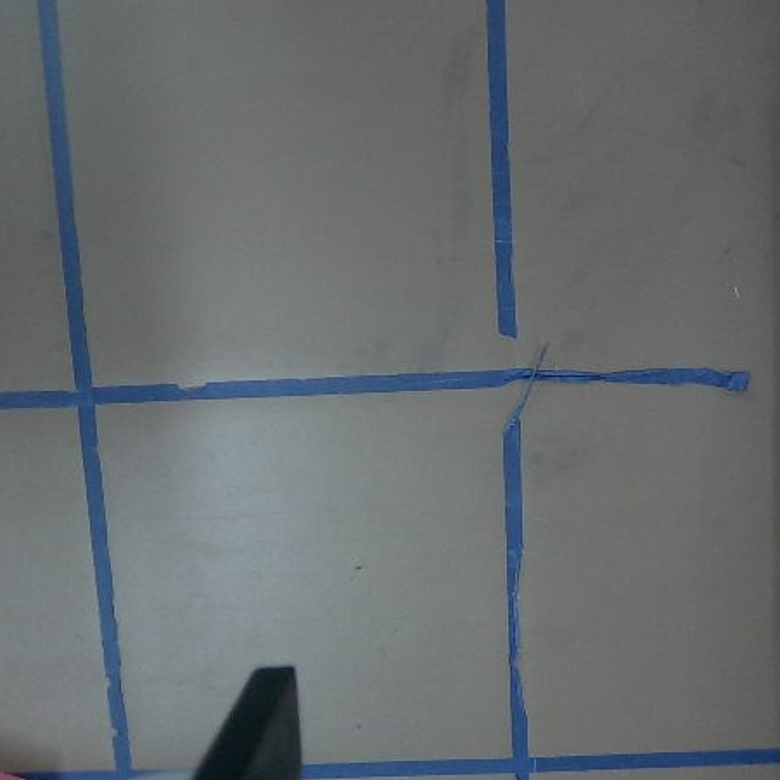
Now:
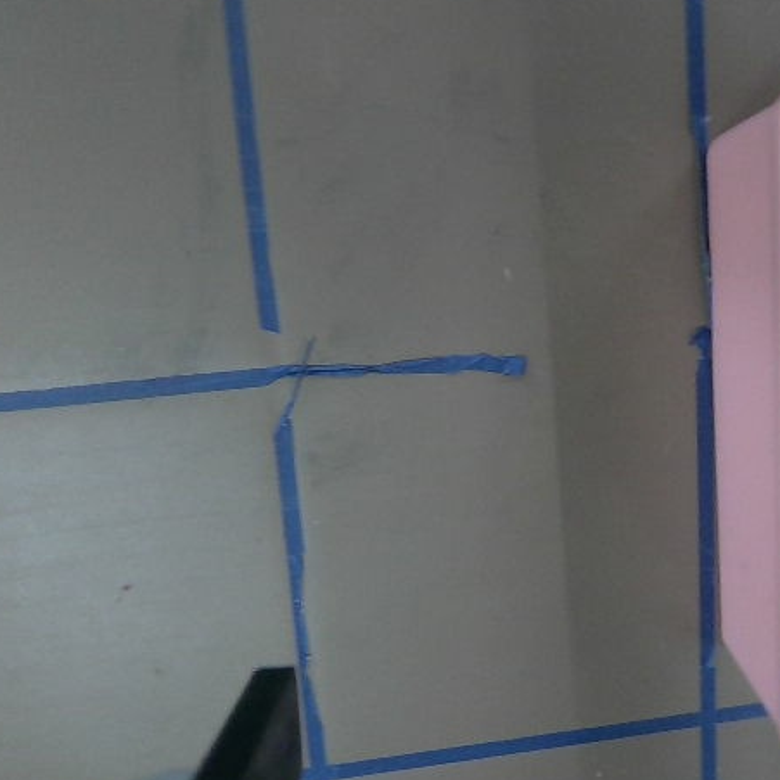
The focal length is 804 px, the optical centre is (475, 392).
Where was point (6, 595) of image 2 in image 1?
[251, 566]
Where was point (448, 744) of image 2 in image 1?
[645, 749]
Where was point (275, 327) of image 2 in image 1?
[512, 332]
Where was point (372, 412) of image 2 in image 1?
[596, 418]
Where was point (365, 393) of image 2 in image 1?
[591, 399]
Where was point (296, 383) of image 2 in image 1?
[528, 386]
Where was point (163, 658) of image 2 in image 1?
[384, 637]
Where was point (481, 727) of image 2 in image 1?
[679, 735]
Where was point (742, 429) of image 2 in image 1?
out of view
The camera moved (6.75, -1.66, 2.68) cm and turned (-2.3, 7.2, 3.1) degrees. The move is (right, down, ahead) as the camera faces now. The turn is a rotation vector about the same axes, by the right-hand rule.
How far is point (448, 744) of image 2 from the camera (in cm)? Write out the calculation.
Match in image 1: (645, 749)
Lens distortion: small
Corrected for the turn = (645, 749) rotated by (2.3, -7.2, -3.1) degrees = (557, 698)
Shift in x = 557 - 448 = 109 px
Pixels from centre = 557 - 475 = 82 px
Depth = (focal length * move right - pixels from centre * move ahead) / shift = (804 * 6.75 - 82 * 2.68) / 109 = (5427 - 219.76) / 109 = 5207.24 / 109 = 47.8 cm
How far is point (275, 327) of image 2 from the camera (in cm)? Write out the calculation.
Match in image 1: (512, 332)
Lens distortion: small
Corrected for the turn = (512, 332) rotated by (2.3, -7.2, -3.1) degrees = (407, 300)
Shift in x = 407 - 275 = 132 px
Pixels from centre = 407 - 475 = -68 px
Depth = (focal length * move right - pixels from centre * move ahead) / shift = (804 * 6.75 - (-68) * 2.68) / 132 = (5427 - (-182.24)) / 132 = 5609.24 / 132 = 42.5 cm
